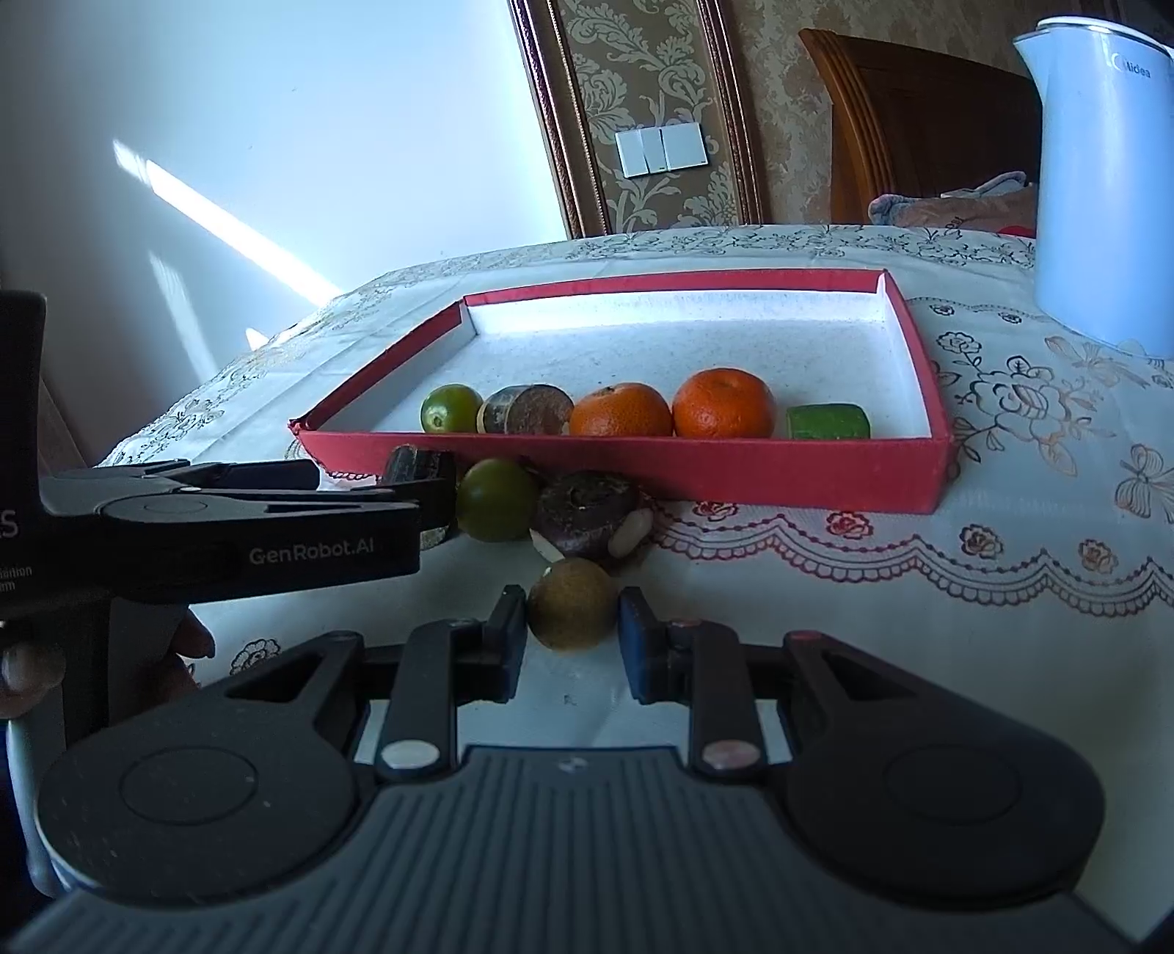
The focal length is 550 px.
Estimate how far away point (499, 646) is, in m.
0.097
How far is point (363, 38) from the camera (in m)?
0.720
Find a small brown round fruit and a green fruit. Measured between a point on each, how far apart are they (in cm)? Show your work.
Small brown round fruit: pixel (572, 604), depth: about 13.4 cm
Green fruit: pixel (495, 494), depth: about 20.7 cm
Offset across the image: about 3.7 cm
Depth offset = 20.7 - 13.4 = 7.3 cm
Distance = sqrt(offset across the image^2 + depth offset^2) = sqrt(3.7^2 + 7.3^2) = 8.2 cm
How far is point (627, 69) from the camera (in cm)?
80.8
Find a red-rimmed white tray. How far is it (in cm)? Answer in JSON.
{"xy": [825, 336], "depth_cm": 29.7}
